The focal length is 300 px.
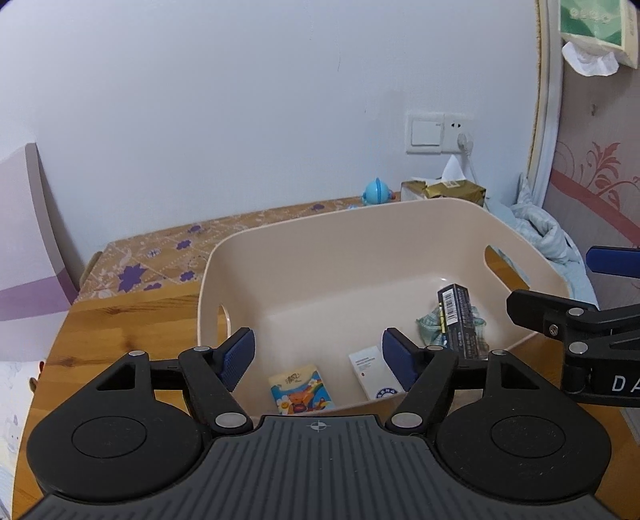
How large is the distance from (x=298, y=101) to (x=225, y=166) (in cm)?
18.2

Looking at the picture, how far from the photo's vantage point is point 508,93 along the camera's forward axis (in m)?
0.511

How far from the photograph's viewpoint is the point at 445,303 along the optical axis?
0.885ft

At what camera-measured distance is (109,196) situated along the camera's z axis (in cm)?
49.7

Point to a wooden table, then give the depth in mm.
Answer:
[132,320], 360 mm

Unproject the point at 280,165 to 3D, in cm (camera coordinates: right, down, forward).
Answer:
(-7.5, -18.5, 54.5)

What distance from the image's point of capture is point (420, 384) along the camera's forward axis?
77mm

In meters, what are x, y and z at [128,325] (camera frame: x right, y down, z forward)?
(-0.269, 0.087, 0.353)

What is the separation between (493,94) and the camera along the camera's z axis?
512 millimetres

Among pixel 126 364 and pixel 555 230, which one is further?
pixel 555 230

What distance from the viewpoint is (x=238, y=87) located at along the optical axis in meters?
0.442

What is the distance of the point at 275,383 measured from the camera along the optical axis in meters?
0.256

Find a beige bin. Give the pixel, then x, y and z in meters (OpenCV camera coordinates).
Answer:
[400,208], at (0.089, -0.060, 0.319)

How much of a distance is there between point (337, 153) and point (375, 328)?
1.192 feet

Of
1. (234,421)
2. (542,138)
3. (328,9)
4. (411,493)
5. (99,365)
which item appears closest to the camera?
(411,493)

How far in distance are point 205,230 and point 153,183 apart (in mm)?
147

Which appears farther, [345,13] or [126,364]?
[345,13]

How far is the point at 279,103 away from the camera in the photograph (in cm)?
47.6

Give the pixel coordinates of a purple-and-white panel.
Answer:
(24, 256)

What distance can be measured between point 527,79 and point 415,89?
337mm
